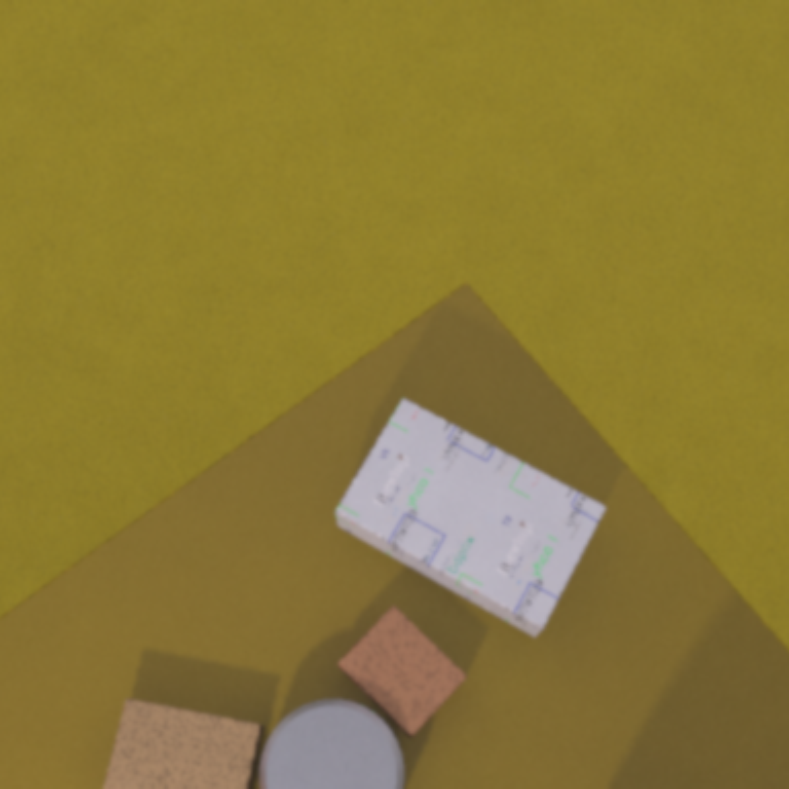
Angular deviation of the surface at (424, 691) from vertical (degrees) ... 90
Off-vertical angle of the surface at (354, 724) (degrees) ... 89
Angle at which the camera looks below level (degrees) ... 71
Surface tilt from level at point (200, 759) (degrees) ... 0
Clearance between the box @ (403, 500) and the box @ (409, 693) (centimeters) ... 3.0
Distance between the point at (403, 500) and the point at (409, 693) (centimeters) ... 11.7
